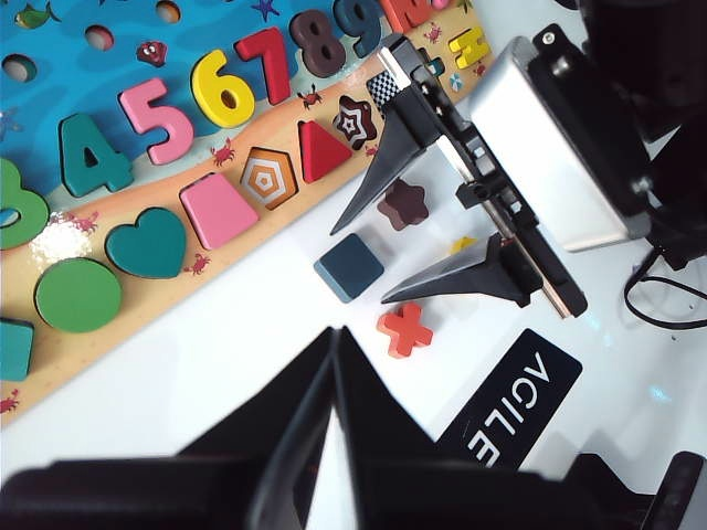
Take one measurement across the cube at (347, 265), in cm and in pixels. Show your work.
Real span: about 3.0 cm
Edge pixels: (333, 248), (367, 289)
Apparent span = sqrt((367 - 333)^2 + (289 - 248)^2) = 53 px
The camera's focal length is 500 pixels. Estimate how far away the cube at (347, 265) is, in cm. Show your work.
Depth = focal length * real span / apparent span = 500 * 3.0 / 53 = 28.3 cm
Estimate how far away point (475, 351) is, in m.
0.366
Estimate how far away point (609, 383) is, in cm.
47.1
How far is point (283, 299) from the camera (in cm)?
31.1
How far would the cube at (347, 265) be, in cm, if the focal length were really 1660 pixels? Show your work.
Depth = focal length * real span / apparent span = 1660 * 3.0 / 53 = 94.0 cm
